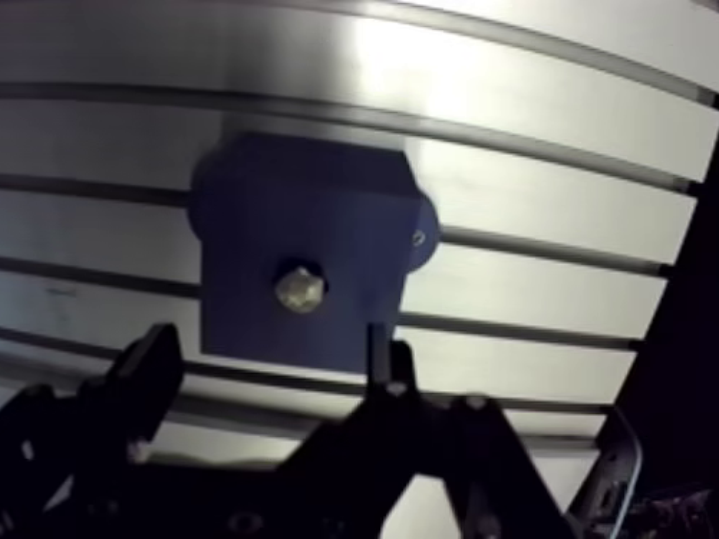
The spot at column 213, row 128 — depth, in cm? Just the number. 24.1
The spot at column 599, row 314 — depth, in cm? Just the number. 28.6
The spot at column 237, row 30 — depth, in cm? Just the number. 22.2
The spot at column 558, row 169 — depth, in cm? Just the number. 25.1
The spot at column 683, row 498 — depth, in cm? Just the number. 168.3
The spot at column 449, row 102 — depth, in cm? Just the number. 23.7
